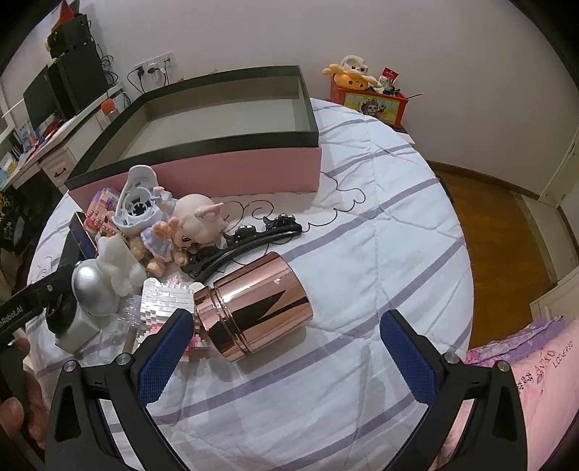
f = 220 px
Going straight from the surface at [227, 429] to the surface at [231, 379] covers 3 cm.
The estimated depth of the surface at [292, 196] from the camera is 19 cm.
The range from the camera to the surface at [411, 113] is 95 cm.
